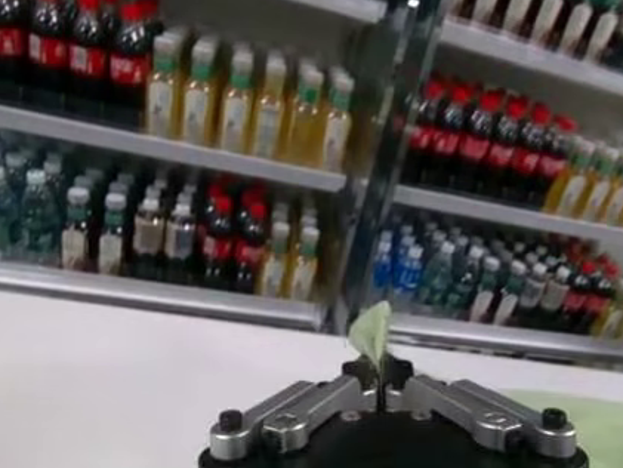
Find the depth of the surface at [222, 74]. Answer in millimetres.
1030 mm

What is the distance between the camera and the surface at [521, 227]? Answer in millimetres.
1441 mm

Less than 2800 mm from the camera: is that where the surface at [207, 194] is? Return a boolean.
true

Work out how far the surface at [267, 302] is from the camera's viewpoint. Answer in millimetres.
1154 mm

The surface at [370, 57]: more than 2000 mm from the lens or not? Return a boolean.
false

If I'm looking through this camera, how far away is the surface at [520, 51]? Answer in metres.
1.025 m

